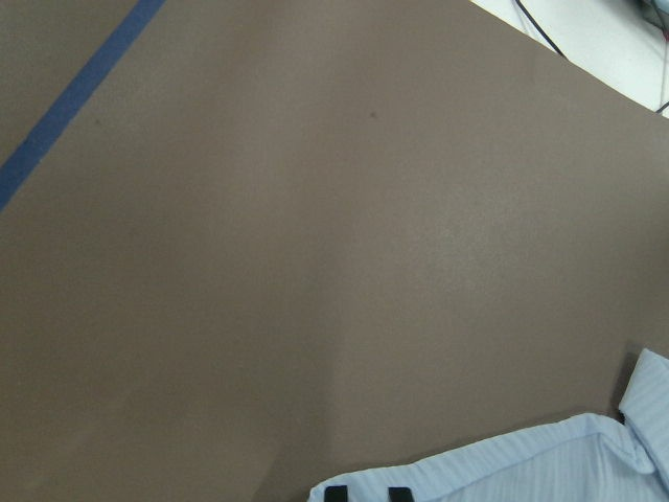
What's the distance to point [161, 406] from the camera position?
18.0 cm.
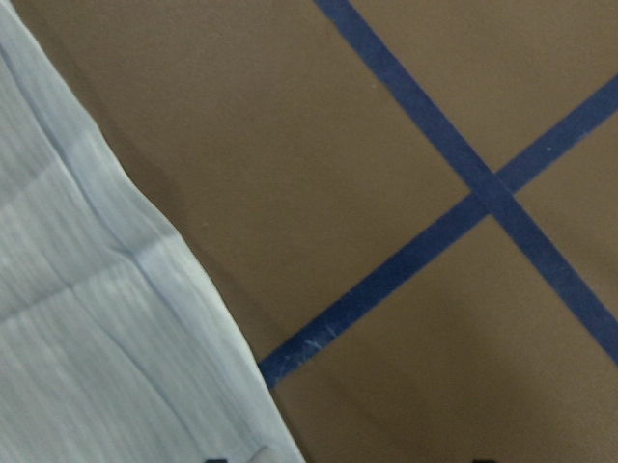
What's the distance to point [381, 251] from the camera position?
16.0 cm.
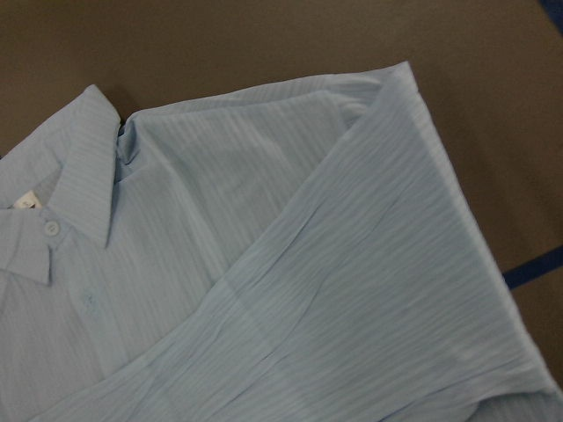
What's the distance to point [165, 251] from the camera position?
30.2 cm.
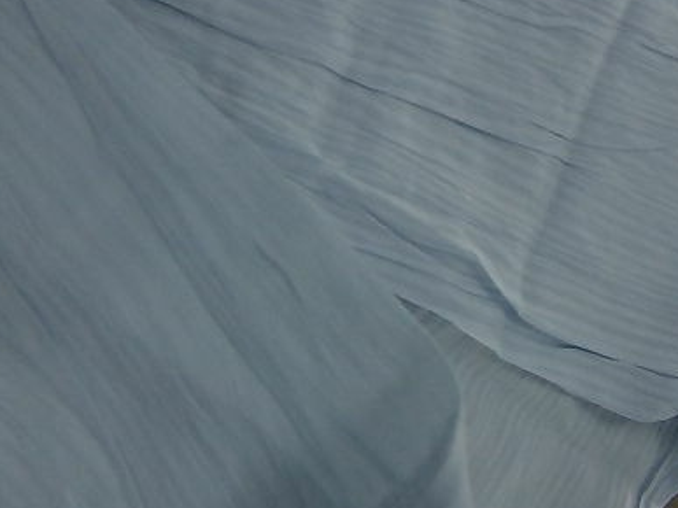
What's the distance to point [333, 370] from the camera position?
22.4 cm.
